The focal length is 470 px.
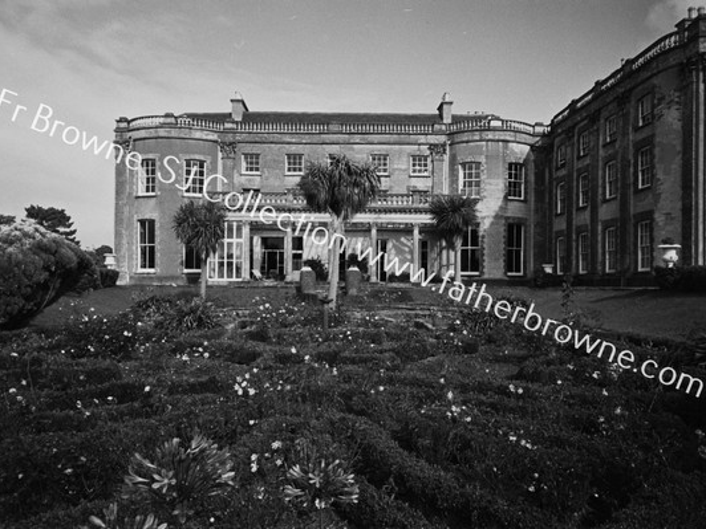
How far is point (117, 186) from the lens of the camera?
29397 mm

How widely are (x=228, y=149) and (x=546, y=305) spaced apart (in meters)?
21.3

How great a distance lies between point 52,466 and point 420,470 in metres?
2.82

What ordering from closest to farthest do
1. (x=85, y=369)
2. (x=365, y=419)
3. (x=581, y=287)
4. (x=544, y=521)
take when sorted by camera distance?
(x=544, y=521) → (x=365, y=419) → (x=85, y=369) → (x=581, y=287)

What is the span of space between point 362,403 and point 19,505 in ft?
10.3

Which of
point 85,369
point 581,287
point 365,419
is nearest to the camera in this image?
point 365,419

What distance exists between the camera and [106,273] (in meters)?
24.8

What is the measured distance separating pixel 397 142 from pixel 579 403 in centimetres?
2680

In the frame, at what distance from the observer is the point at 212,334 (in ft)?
33.0

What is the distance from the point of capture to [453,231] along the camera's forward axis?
2346 centimetres

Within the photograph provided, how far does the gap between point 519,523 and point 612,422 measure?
7.93ft

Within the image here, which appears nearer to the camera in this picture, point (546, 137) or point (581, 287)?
point (581, 287)

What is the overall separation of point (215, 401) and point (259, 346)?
11.2 ft

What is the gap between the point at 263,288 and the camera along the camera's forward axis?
22.7 m

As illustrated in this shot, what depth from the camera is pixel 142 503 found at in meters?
2.42

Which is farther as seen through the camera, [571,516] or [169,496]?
[571,516]

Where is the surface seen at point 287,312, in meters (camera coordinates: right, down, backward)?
(-1.80, 1.31, -12.94)

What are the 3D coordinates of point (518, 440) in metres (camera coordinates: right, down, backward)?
(1.49, 1.59, -4.32)

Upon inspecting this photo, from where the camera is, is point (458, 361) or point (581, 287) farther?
point (581, 287)

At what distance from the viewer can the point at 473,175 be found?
99.9 ft

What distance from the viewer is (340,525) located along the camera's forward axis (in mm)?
3183

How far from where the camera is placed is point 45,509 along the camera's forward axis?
11.5 feet

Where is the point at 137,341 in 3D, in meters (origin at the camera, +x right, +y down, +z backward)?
(-4.05, 1.44, -8.79)
